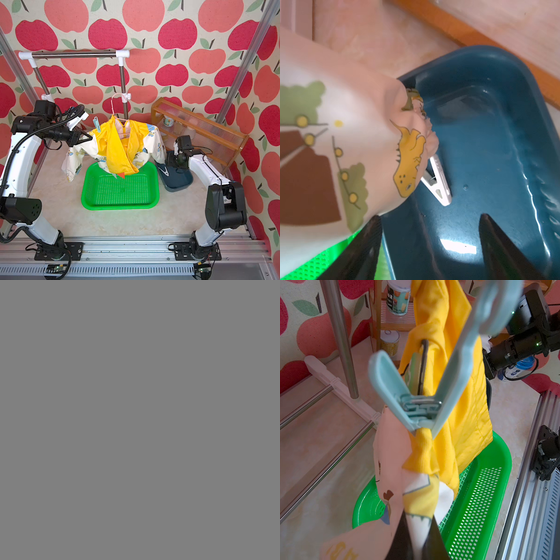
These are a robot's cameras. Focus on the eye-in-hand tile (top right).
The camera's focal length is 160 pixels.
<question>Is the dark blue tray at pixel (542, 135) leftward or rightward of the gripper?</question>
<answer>Right</answer>
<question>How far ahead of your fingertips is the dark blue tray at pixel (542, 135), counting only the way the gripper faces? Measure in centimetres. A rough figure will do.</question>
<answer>5 centimetres</answer>
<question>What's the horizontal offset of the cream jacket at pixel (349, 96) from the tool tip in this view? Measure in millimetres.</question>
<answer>38 millimetres to the left</answer>
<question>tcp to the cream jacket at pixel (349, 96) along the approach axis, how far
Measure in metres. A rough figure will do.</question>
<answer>0.01 metres</answer>
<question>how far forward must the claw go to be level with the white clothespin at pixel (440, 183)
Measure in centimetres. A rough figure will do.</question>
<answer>8 centimetres</answer>
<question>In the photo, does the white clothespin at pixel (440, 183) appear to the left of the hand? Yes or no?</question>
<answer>No</answer>
